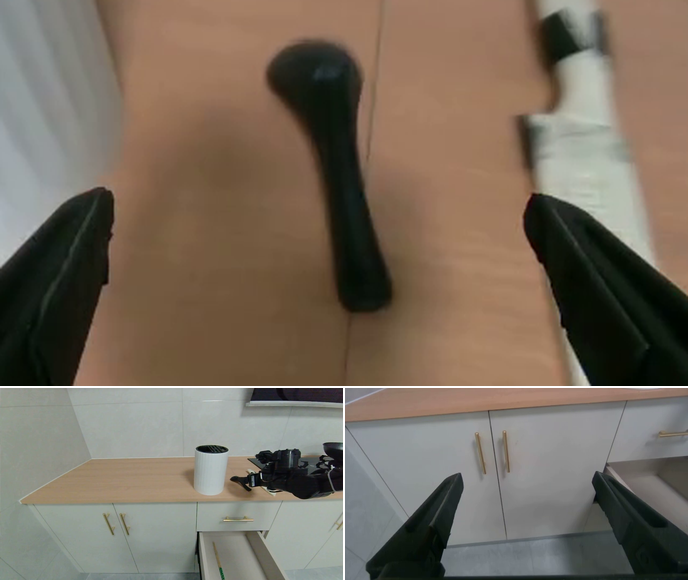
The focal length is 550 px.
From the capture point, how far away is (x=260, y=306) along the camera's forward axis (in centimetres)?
24.2

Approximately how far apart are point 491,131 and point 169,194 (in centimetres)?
18.8

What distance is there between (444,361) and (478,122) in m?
0.15

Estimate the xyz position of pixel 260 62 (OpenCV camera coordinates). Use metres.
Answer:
(-0.052, -0.078, 0.330)

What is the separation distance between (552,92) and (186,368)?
0.893ft

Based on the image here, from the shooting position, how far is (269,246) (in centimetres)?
26.1

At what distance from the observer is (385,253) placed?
0.27 m

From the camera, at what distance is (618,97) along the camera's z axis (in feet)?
1.23

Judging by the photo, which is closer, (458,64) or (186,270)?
(186,270)

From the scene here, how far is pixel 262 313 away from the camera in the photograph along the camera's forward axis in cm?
24.0

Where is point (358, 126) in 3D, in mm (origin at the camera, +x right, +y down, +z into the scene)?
(7, -38, 318)

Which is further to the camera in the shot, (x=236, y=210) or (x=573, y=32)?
(x=573, y=32)

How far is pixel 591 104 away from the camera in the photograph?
0.34m

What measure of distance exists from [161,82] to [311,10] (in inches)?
4.79

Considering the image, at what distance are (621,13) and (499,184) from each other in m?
0.21

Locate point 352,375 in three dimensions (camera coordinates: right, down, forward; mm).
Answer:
(3, 77, 230)

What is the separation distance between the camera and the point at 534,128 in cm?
32.2

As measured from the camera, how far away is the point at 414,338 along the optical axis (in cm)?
24.6

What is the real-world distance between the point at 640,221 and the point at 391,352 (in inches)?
6.21

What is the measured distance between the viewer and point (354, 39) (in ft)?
1.20
